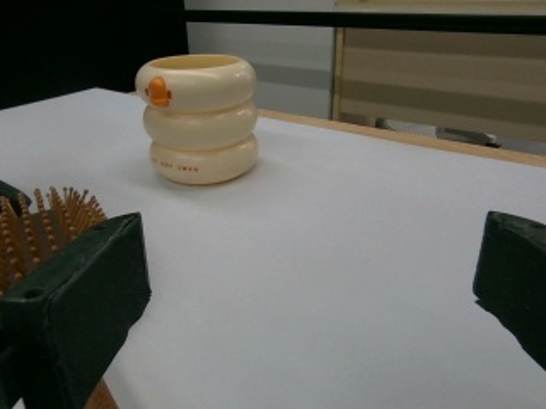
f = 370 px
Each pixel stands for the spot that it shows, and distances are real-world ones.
Say how far point 24,387 is from point 139,188. 28.4 centimetres.
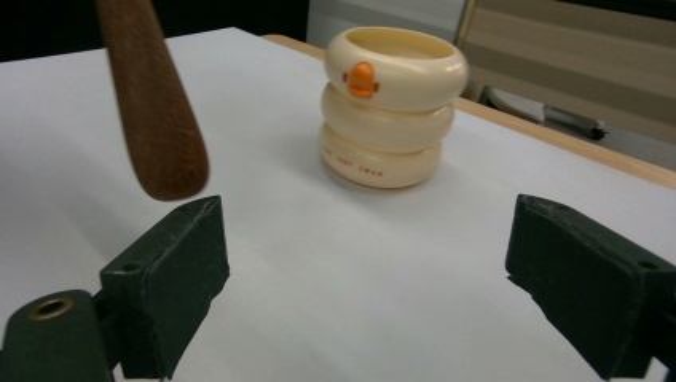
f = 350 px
Say how far point 472,31 is from point 252,343. 144.6 centimetres.
